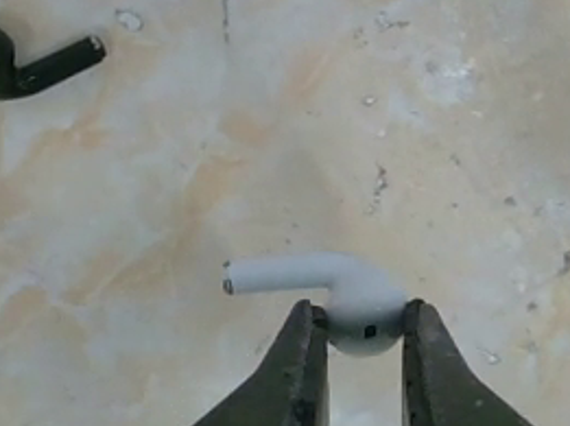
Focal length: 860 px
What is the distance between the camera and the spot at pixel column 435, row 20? About 20.3 cm.
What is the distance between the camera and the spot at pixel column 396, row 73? About 20.3 cm.
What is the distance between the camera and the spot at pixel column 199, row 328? About 20.3 cm.
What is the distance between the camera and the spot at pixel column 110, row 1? About 19.3 cm.
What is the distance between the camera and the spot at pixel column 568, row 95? About 20.9 cm.
